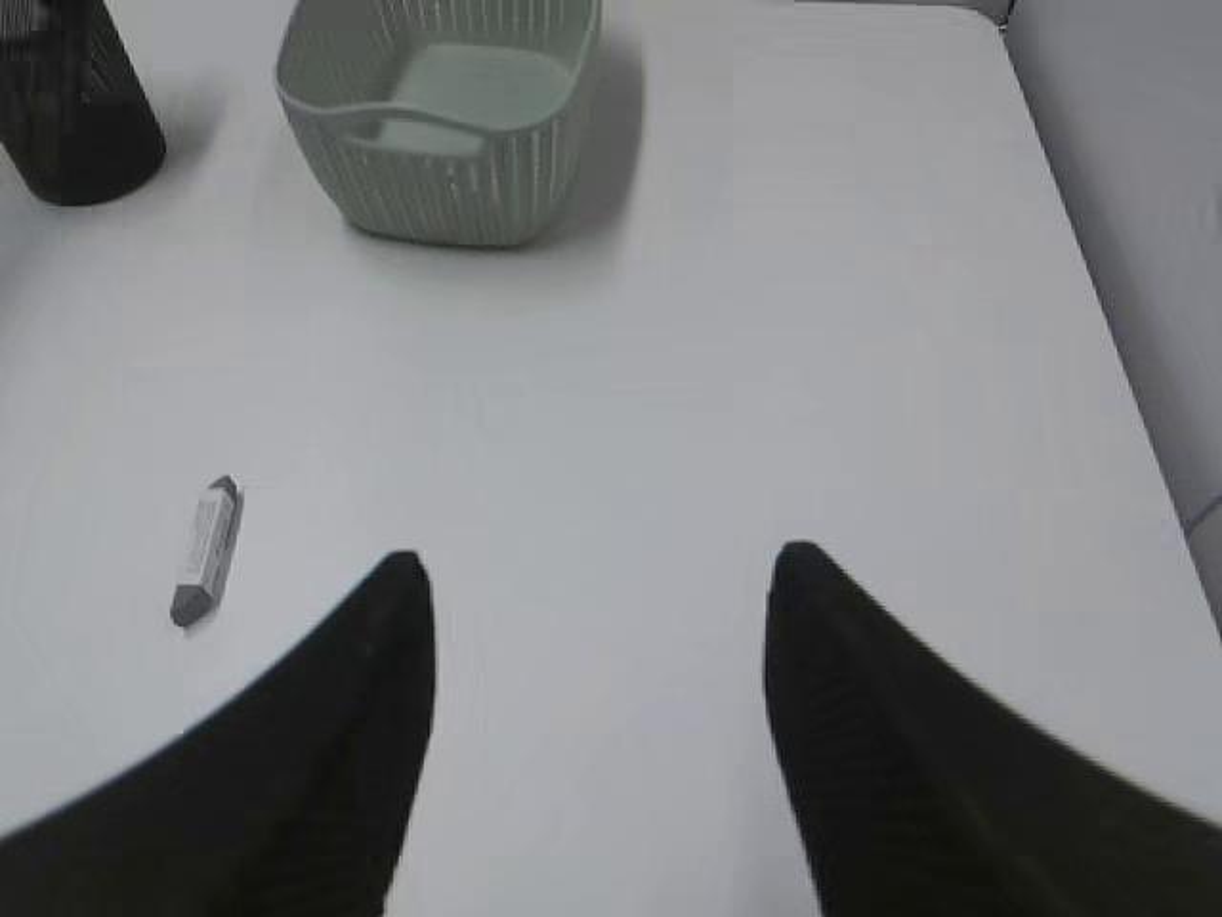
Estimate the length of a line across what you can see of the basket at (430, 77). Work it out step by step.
Actual size: about 14.0 cm
Edge pixels: (291, 123), (585, 123)
Size in the image = 585 - 291 = 294 px
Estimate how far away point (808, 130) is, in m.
0.567
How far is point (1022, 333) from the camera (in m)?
0.485
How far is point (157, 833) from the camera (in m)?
0.063
